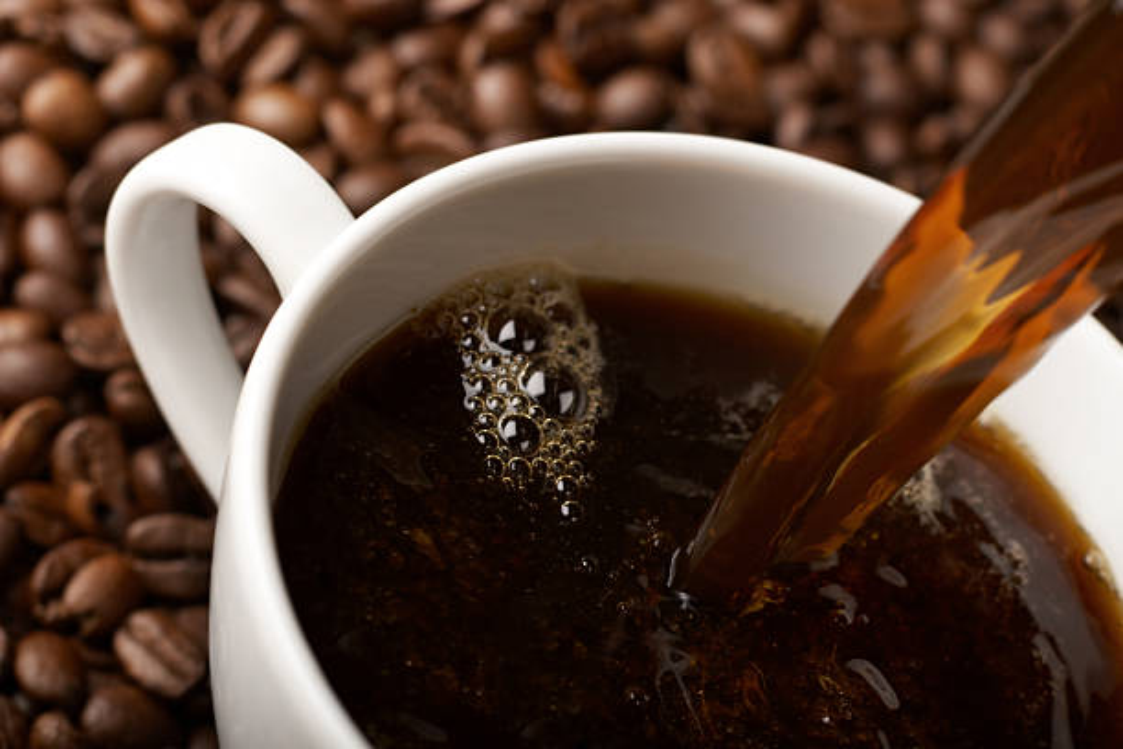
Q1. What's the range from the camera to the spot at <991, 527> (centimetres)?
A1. approximately 17.2 centimetres

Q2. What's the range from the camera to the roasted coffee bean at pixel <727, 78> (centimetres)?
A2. approximately 24.6 centimetres

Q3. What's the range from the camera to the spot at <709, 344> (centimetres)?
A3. approximately 17.8 centimetres

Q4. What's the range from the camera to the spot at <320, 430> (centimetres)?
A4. approximately 16.2 centimetres

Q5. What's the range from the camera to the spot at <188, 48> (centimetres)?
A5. approximately 24.6 centimetres

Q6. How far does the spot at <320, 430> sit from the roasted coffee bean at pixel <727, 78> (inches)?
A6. approximately 3.9 inches

